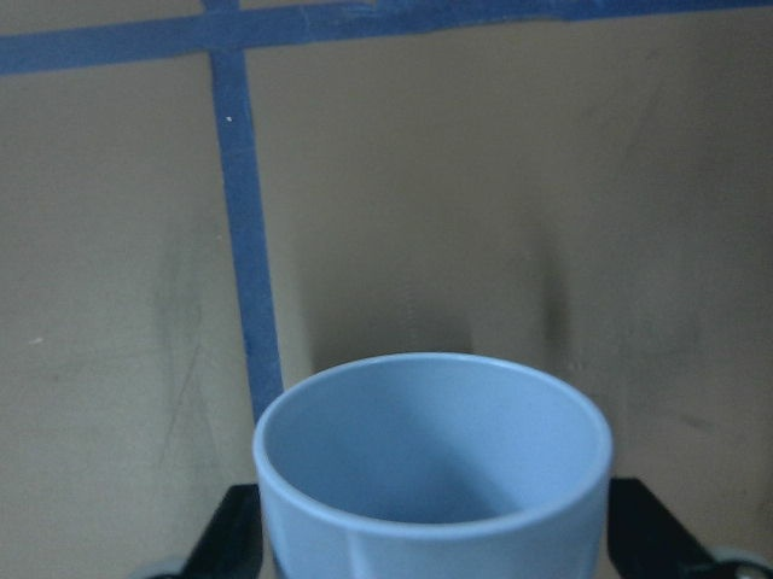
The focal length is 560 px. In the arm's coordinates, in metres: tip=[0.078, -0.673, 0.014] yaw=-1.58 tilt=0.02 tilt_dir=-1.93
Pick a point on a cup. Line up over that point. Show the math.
Cup: at (408, 465)
Where the gripper would land: (429, 484)
Error right in the picture: about -0.006 m
Error up in the picture: about 0.007 m
Picture right, in the arm's axes = (cos(yaw), sin(yaw)) = (cos(-1.58), sin(-1.58)) = (-0.009, -1.000)
Picture up, in the arm's axes = (-sin(yaw), cos(yaw)) = (1.000, -0.009)
Move = error right * picture right + error up * picture up = -0.006 * (-0.009, -1.000) + 0.007 * (1.000, -0.009) = (0.007, 0.006) m
New position = tip + move = (0.078, -0.673) + (0.007, 0.006) = (0.085, -0.667) m
Distance to move = sqrt(0.007^2 + 0.006^2) = 0.009 m
Lined up before the move (within 0.02 m)? 0.009 < 0.02, so yes
